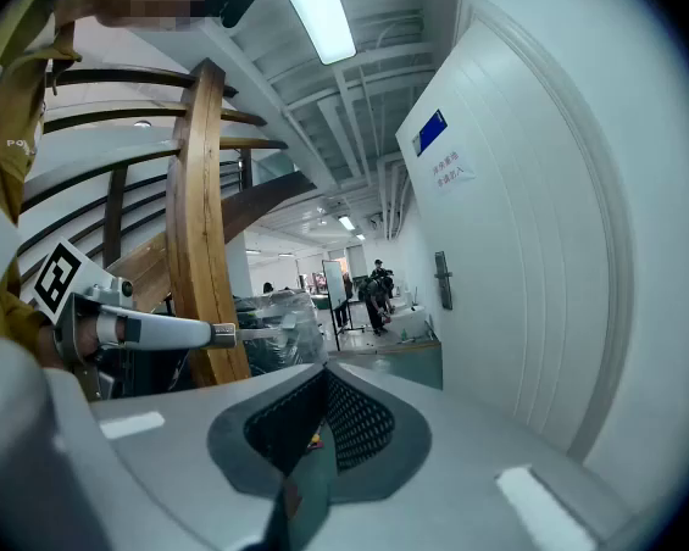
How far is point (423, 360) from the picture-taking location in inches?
84.93

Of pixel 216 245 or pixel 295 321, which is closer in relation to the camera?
pixel 216 245

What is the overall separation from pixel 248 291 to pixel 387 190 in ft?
8.818

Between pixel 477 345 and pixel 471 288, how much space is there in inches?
11.88

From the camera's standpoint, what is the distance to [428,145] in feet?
2.813

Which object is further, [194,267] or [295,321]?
[295,321]

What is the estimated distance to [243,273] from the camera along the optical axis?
8.252 ft

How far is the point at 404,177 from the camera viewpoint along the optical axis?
7.680 feet

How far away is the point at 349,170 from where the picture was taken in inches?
91.19

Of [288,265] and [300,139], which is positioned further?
[288,265]

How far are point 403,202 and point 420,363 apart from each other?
106.69 inches

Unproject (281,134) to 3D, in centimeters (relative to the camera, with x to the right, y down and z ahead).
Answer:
(-50.6, -118.7, 125.8)

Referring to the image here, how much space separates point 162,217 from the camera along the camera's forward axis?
1.723m

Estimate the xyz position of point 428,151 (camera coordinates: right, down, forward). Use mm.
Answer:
(480, -686, 877)

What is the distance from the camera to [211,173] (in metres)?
0.523

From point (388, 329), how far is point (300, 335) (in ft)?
9.285

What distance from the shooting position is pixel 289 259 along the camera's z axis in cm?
443.0

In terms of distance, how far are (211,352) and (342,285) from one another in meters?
3.395

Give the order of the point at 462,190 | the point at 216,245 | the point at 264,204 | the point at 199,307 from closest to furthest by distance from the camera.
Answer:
the point at 199,307, the point at 216,245, the point at 462,190, the point at 264,204

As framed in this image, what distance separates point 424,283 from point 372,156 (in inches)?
95.98

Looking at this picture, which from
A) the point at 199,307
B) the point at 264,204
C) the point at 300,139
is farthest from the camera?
the point at 300,139

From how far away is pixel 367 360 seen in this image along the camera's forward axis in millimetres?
2502

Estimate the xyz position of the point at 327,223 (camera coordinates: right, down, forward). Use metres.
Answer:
(-0.377, -1.180, 4.058)
